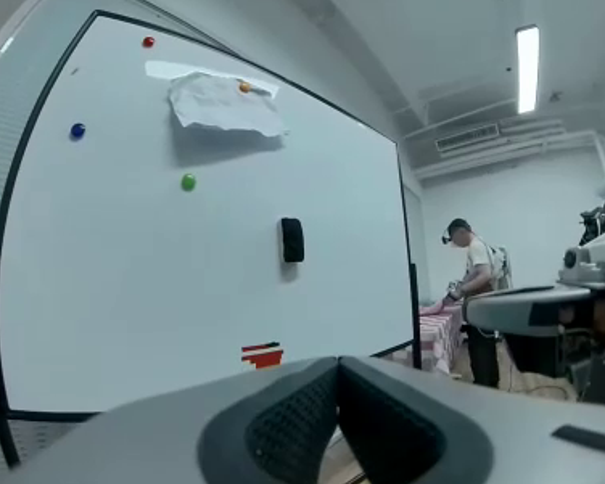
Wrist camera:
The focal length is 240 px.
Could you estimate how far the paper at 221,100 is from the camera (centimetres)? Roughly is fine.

Somewhere near 57cm.

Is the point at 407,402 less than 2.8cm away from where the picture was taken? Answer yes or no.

No

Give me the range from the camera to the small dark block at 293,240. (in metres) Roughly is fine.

Around 0.58m.

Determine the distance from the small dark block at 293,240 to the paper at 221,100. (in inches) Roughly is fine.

Roughly 16in.

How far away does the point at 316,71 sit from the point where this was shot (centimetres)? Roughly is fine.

Approximately 216cm.

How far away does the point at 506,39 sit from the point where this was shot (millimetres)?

I'd say 1794mm.

